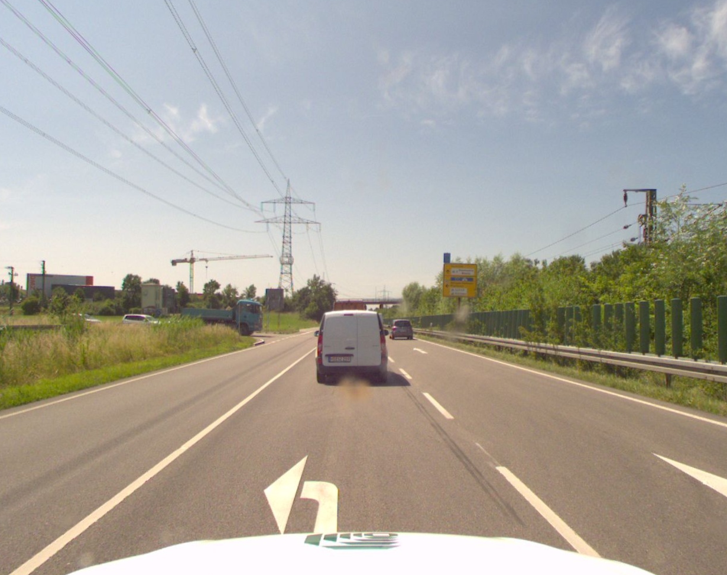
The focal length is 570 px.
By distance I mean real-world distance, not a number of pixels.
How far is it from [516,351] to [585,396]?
519 inches

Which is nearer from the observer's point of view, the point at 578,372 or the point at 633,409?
the point at 633,409

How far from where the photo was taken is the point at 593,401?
34.5ft

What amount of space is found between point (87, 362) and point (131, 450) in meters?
12.3

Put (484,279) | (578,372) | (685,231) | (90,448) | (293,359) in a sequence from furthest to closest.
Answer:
(484,279) → (293,359) → (685,231) → (578,372) → (90,448)

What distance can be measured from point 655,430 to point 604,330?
7.97m

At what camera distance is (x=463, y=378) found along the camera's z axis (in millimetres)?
14976

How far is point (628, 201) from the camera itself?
104 ft

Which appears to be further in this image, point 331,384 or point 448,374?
point 448,374

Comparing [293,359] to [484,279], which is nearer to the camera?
[293,359]

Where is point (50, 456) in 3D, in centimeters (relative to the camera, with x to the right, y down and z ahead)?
(-363, 193, 642)

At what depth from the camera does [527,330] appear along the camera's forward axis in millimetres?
22018

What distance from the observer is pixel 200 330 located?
34495 mm

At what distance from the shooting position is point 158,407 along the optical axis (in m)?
10.1

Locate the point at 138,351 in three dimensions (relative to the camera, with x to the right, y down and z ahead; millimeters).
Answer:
(-8844, 2494, 21988)

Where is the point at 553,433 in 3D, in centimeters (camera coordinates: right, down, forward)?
(250, 192, 761)

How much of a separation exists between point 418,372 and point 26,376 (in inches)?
409

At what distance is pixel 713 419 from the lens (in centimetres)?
857

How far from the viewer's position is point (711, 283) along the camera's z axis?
598 inches

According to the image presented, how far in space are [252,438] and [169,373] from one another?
1066 cm

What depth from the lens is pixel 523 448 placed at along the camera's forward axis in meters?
6.63

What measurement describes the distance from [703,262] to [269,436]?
13.9 metres

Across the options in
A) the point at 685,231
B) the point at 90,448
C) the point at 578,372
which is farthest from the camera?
the point at 685,231
